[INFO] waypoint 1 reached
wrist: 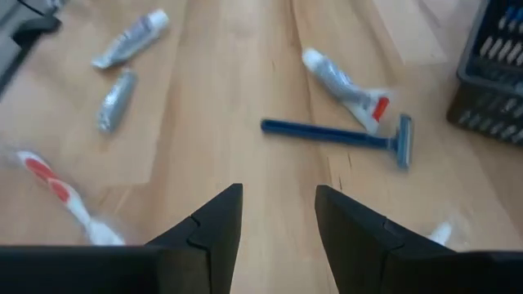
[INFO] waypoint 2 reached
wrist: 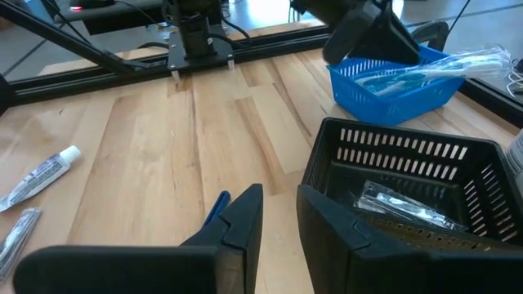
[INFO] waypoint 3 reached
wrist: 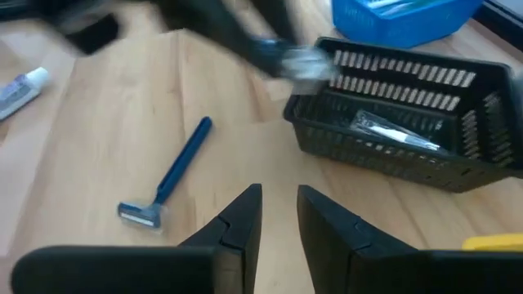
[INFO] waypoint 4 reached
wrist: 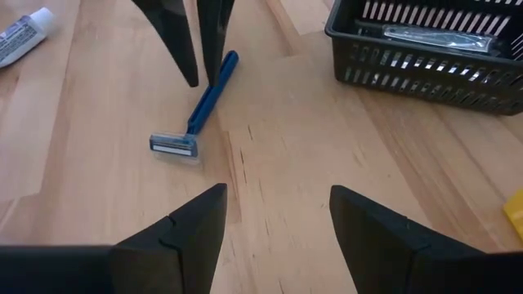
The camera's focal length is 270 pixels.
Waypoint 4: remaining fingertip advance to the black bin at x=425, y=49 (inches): 3.1
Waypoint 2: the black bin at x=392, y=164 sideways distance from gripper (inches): 5.1 right
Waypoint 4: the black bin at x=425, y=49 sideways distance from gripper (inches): 3.6 right
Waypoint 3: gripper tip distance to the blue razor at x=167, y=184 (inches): 5.5
